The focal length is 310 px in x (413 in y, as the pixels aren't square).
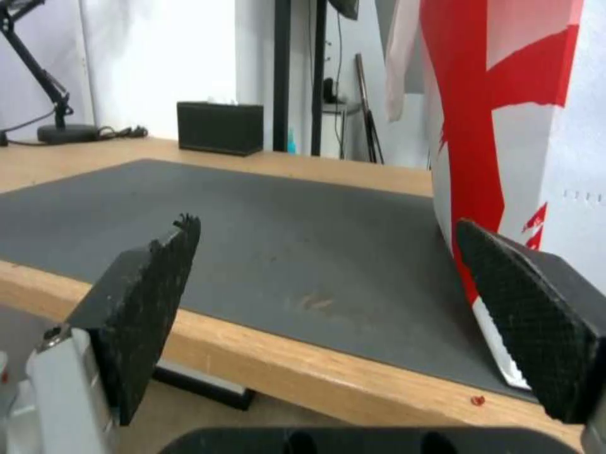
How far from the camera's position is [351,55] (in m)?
2.827

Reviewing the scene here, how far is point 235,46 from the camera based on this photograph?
0.887 metres

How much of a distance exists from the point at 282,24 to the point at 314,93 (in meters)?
0.578

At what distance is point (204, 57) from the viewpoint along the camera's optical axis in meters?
0.911

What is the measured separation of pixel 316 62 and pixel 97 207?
4.004 feet

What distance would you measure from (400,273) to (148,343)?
28.7 cm

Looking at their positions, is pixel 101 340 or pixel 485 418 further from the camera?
pixel 485 418

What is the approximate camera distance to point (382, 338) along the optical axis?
249 mm

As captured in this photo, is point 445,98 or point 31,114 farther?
point 31,114

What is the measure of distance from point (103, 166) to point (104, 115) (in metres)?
0.509

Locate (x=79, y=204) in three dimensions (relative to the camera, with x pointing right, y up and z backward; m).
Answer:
(-0.342, 0.023, -0.462)

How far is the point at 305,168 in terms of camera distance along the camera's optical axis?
2.377 ft

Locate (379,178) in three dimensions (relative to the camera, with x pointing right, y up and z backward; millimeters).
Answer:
(164, 79, -684)

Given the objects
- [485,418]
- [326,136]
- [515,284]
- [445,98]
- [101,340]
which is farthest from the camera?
[326,136]

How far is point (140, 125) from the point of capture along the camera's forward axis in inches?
40.21

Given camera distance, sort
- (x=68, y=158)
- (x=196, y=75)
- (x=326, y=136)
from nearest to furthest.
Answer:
(x=68, y=158), (x=196, y=75), (x=326, y=136)

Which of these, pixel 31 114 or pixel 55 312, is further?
pixel 31 114

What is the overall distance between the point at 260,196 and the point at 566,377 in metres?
0.475

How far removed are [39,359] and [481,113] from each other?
0.805 feet

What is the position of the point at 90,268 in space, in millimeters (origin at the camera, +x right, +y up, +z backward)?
(-223, -34, -316)

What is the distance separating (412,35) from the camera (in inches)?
10.39

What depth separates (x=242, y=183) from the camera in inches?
23.10

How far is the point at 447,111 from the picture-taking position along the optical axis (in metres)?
0.249
